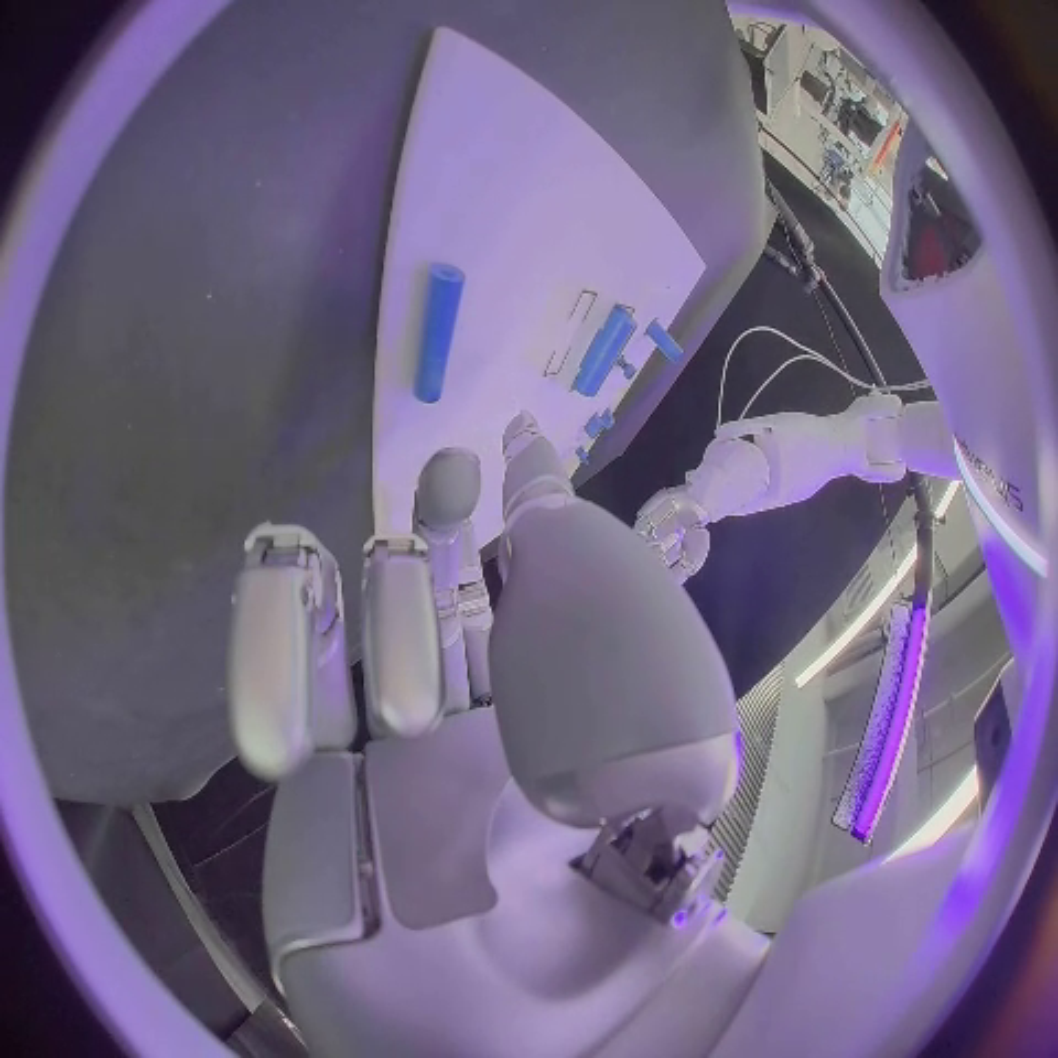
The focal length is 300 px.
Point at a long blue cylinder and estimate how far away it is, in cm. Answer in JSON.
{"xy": [446, 281], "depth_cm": 9.1}
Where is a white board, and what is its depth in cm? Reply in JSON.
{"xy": [479, 203], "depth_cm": 9.1}
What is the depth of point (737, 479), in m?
0.340
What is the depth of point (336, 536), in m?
0.173
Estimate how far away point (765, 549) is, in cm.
82.6
